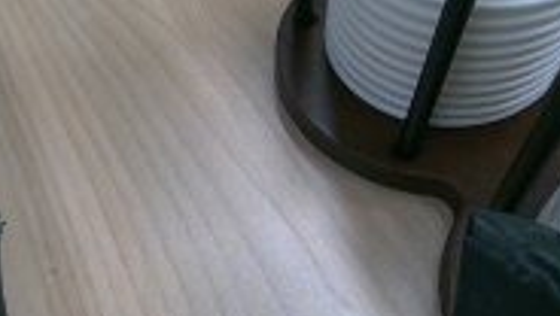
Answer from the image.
Q1. What's the distance between the surface at x=80, y=116 and the surface at x=476, y=89?
A1. roughly 13.1cm

Q2. Is it the surface at x=80, y=116 or the surface at x=41, y=302 that's farther from the camera?
A2. I'd go with the surface at x=80, y=116.

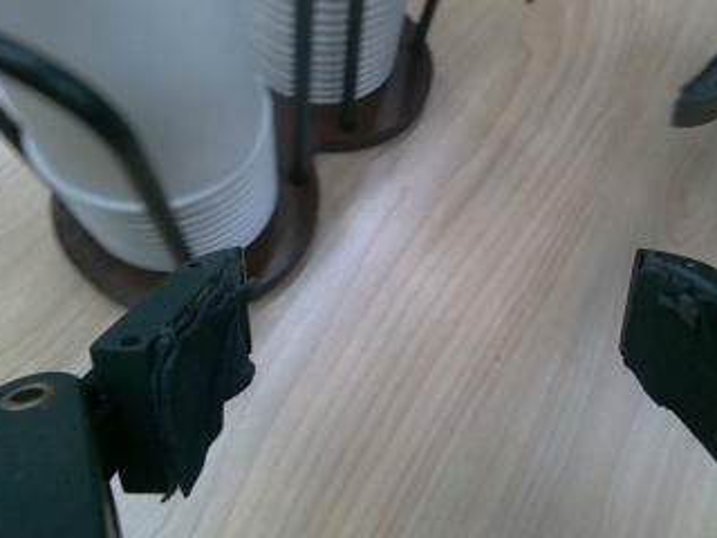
Q3. What's the distance between the surface at x=599, y=514 and the surface at x=59, y=359?
A3. roughly 21.6cm

Q4. Is it the surface at x=59, y=359 or the surface at x=462, y=45 that's farther from the camera?
A4. I'd go with the surface at x=462, y=45.

